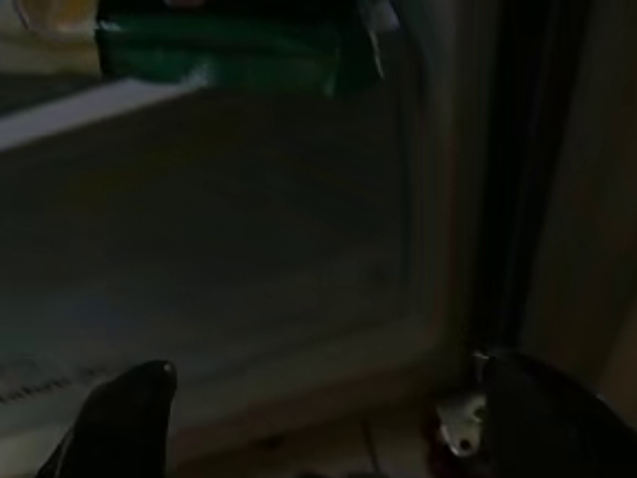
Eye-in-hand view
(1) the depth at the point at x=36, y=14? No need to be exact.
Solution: 10 inches
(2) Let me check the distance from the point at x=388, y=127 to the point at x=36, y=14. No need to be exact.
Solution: 5 inches
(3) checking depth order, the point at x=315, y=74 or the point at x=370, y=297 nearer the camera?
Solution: the point at x=315, y=74
